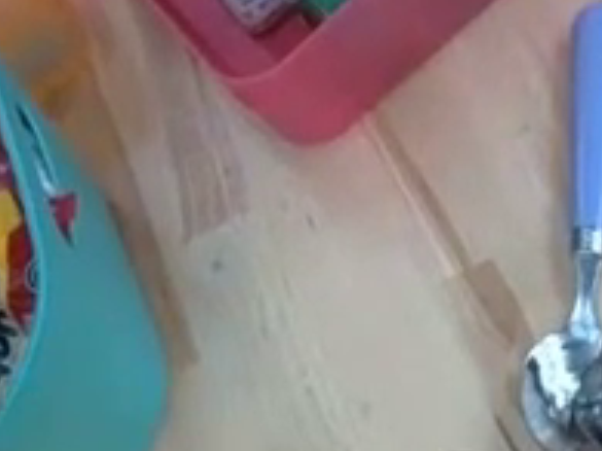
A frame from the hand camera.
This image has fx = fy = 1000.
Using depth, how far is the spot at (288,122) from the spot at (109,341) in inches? 4.2 inches
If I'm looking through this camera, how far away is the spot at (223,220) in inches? 15.8 inches
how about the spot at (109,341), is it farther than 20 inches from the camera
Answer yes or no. no
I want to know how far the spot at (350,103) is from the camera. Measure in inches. 15.1 inches
